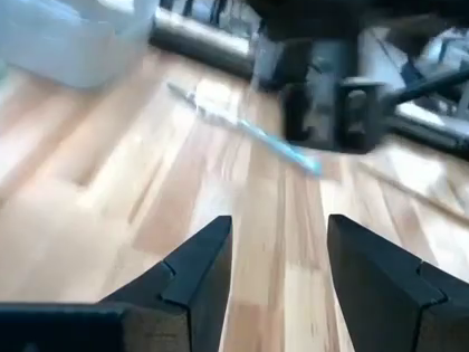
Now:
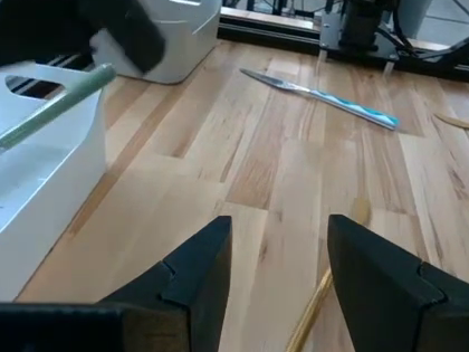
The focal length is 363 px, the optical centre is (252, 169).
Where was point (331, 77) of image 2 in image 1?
[260, 108]
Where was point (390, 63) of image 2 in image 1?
[318, 101]
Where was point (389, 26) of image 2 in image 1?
[321, 60]
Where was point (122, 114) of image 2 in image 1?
[19, 121]
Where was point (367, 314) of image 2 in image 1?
on the gripper
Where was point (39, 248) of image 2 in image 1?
out of view
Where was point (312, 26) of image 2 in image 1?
[248, 47]
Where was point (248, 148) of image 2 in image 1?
[165, 180]
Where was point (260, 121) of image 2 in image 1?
[182, 149]
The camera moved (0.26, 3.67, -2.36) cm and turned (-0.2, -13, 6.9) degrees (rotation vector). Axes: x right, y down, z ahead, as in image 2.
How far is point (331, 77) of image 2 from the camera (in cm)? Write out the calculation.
Match in image 1: (260, 108)
Lens distortion: small
Corrected for the turn = (260, 108) rotated by (0.2, 13, -6.9) degrees = (336, 99)
Disparity in y = 99 - 77 = 22 px
Pixels from centre = 99 - 169 = -70 px
Depth = (focal length * move down - pixels from centre * move ahead) / disparity = (363 * 3.67 - (-70) * (-2.36)) / 22 = (1332.21 - 165.2) / 22 = 1167.01 / 22 = 53.0 cm
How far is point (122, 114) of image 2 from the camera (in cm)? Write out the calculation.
Match in image 1: (19, 121)
Lens distortion: small
Corrected for the turn = (19, 121) rotated by (0.2, 13, -6.9) degrees = (118, 146)
Disparity in y = 146 - 114 = 32 px
Pixels from centre = 146 - 169 = -23 px
Depth = (focal length * move down - pixels from centre * move ahead) / disparity = (363 * 3.67 - (-23) * (-2.36)) / 32 = (1332.21 - 54.28) / 32 = 1277.93 / 32 = 39.9 cm
